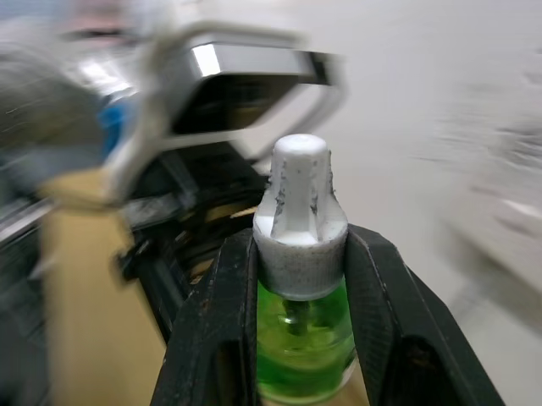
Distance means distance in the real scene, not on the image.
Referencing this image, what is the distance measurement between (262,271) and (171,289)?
5.6 cm

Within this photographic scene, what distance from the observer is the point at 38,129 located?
0.207 meters

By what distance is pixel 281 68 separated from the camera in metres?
0.112

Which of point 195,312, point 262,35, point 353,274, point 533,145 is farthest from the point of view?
point 533,145

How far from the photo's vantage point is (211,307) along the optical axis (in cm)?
6.5

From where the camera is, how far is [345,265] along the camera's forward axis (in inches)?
3.65

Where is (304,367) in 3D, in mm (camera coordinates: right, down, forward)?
(11, 52, 104)

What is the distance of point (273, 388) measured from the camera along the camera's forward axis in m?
0.108

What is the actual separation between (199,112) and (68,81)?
5.08 inches

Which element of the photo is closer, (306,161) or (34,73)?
(306,161)

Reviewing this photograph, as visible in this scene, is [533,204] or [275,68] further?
[533,204]

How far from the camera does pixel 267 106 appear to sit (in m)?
0.133

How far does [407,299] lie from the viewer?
64 mm

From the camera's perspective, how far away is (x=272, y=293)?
0.304ft

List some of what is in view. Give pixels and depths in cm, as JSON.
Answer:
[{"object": "bottle", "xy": [300, 220], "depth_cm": 8.4}]

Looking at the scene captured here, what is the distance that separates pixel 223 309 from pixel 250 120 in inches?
3.73

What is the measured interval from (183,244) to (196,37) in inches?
3.22

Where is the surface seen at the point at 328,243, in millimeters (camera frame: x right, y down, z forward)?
(14, 10, 84)
